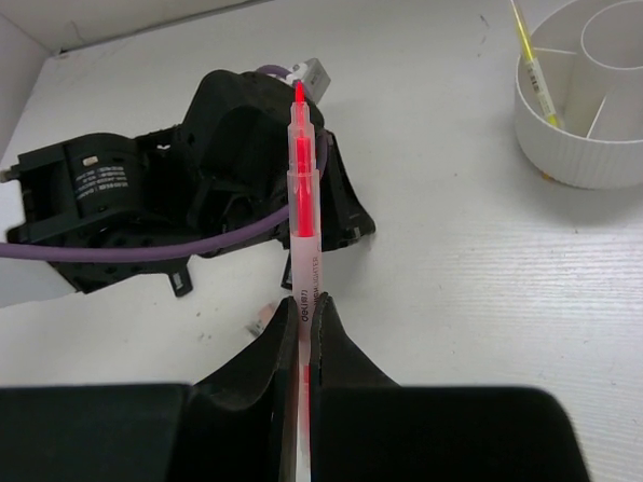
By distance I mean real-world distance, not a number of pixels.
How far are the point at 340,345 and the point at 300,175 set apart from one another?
0.054 m

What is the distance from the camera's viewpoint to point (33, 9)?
2.619 feet

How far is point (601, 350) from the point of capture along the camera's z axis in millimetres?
335

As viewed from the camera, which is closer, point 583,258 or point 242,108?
point 242,108

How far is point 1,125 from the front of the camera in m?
0.821

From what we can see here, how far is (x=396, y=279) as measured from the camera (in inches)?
16.54

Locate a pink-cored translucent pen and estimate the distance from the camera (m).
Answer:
(302, 205), 0.129 m

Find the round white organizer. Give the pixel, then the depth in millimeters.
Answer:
[583, 162], 327 millimeters

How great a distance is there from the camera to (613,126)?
320 mm

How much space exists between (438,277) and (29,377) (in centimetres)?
54.2

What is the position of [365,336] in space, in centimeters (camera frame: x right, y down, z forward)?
(4.2, 9.3, 41.1)

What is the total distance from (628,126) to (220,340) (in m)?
0.424

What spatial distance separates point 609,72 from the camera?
297 millimetres

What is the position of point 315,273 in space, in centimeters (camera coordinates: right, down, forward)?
(-0.2, 1.0, 13.7)

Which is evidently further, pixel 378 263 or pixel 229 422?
pixel 378 263

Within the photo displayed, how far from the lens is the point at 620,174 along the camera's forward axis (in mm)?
329

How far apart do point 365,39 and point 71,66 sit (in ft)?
1.949

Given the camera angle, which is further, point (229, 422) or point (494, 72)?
point (494, 72)

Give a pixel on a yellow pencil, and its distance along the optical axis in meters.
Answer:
[534, 70], 0.346 meters

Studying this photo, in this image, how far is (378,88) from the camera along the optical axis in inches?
20.29
